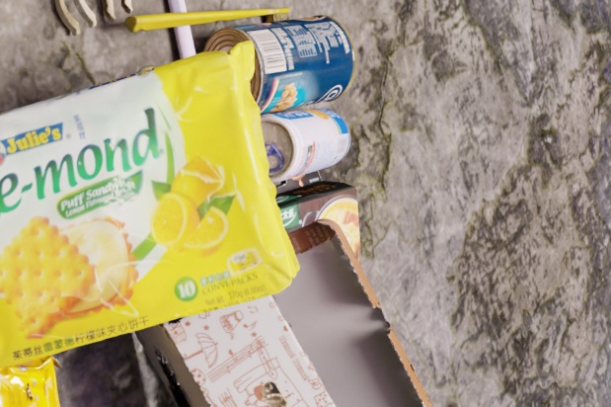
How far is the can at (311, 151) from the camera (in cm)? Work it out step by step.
Edges: (264, 140), (350, 140)
Actual size ≈ 7.1 cm
Apparent size = 350 − 264 = 86 px
Focal length ≈ 910 px
Depth = focal length × actual size ÷ apparent size = 910 × 7.1 ÷ 86 = 75.1 cm
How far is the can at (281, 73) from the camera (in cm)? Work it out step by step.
Edges: (204, 50), (345, 30)
Actual size ≈ 11.8 cm
Apparent size = √((345 − 204)² + (50 − 30)²) = 142 px
Depth = focal length × actual size ÷ apparent size = 910 × 11.8 ÷ 142 = 75.6 cm
